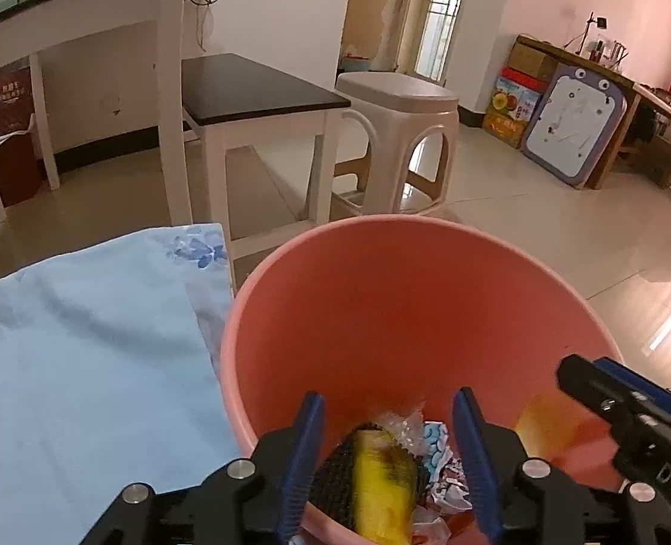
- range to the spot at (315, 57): 1.598 m
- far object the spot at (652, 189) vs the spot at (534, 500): the spot at (652, 189)
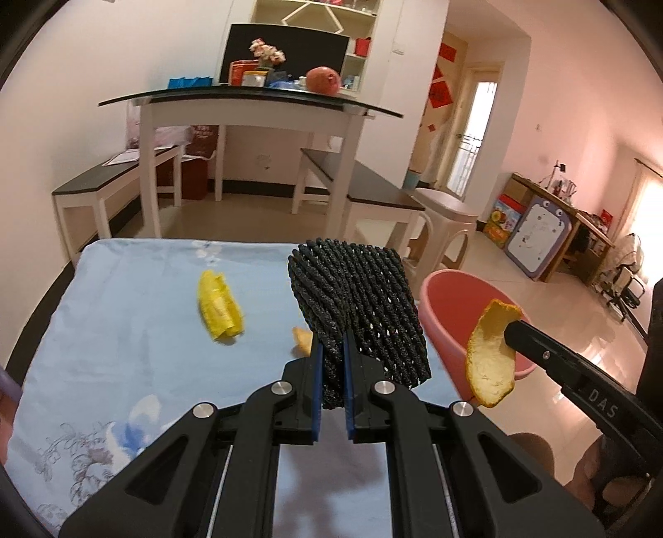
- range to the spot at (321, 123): 0.593 m
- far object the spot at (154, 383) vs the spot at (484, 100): the spot at (484, 100)
